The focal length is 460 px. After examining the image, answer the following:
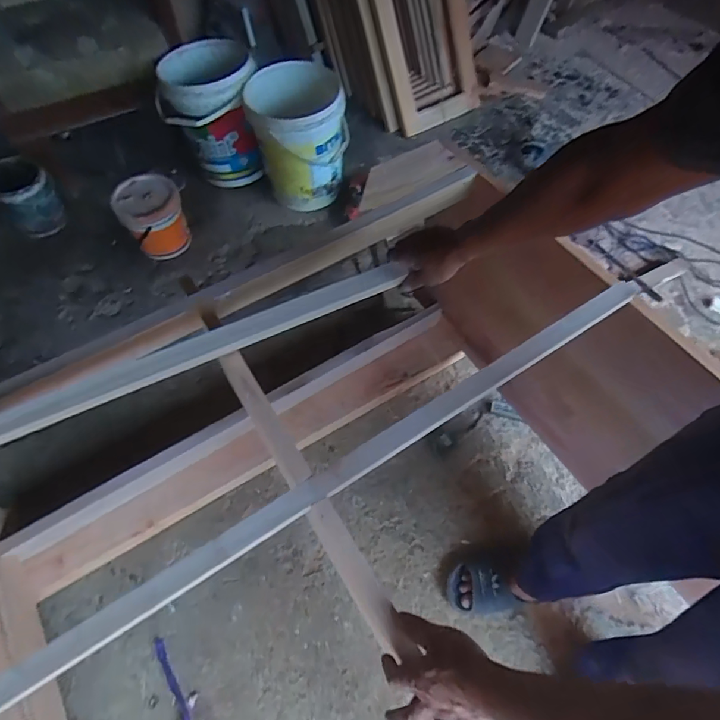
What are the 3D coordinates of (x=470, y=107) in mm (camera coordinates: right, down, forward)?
(485, -1109, 2042)

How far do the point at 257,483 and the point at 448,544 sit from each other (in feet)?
1.616

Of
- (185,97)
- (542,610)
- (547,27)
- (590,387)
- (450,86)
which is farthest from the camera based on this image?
(547,27)

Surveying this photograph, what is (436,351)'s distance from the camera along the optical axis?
1.335 metres

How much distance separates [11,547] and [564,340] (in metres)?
1.136

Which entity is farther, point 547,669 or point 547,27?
point 547,27

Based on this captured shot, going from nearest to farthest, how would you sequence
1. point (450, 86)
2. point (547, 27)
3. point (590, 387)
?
point (590, 387)
point (450, 86)
point (547, 27)

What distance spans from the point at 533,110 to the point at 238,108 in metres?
1.309

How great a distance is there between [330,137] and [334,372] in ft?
2.618

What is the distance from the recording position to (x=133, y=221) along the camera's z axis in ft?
4.499

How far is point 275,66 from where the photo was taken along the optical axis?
1.508m

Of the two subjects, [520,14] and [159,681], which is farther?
[520,14]

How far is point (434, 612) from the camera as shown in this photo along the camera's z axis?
1052 millimetres

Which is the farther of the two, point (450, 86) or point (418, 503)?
point (450, 86)

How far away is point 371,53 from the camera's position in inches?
81.90

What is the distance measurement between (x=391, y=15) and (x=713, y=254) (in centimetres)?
168.8

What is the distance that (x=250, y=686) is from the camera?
3.191 feet

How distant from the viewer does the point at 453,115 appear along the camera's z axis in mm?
1992

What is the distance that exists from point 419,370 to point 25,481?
1.035m

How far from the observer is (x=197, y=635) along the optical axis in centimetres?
100.9

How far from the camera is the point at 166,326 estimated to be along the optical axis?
0.732 metres

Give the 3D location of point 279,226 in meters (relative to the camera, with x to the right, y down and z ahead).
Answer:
(-0.284, -0.470, 1.637)

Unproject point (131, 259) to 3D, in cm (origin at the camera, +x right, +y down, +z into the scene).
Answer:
(-73.5, -32.3, 149.7)
